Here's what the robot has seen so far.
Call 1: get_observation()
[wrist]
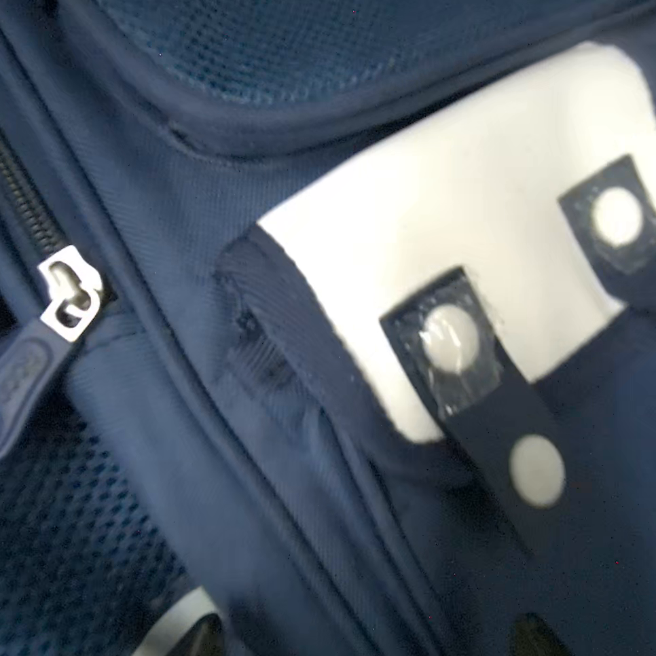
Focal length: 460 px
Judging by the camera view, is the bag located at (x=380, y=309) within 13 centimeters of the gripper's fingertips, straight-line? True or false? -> True.
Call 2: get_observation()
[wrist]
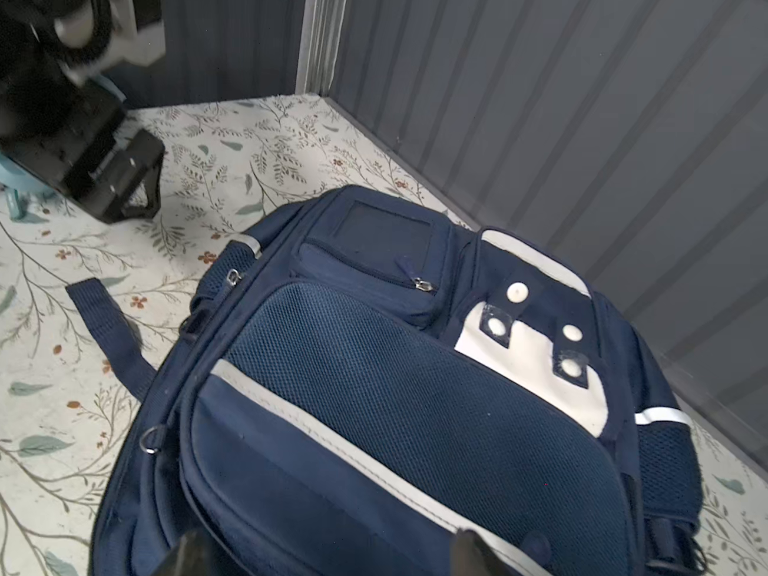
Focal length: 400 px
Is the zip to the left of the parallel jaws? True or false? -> False.
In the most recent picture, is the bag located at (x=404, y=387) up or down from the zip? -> Down.
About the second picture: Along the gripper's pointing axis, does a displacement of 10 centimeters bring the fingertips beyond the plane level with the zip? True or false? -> False.
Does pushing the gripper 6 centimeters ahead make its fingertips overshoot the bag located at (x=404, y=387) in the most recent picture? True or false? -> False.
